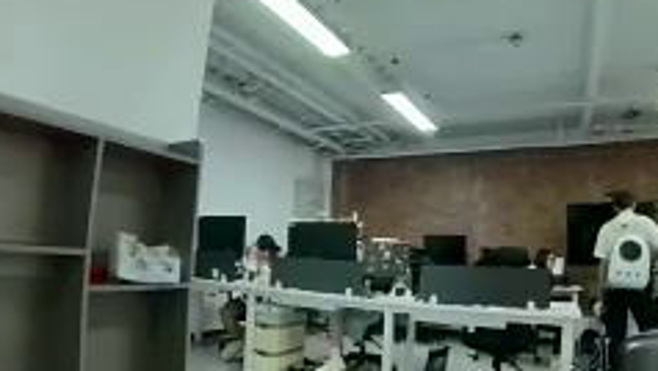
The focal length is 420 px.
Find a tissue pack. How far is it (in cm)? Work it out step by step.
Location: (145, 261)
Endpoints: (115, 255), (180, 265)
Size in pixels = √((180 − 115)² + (265 − 255)²) = 66 px
Real size ≈ 13.4 cm
Distance from the camera = focal length × real size ÷ size in pixels = 420 × 13.4 ÷ 66 = 85.3 cm
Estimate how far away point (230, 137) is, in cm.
485.0
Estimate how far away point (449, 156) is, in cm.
505.0
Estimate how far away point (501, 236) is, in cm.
473.7
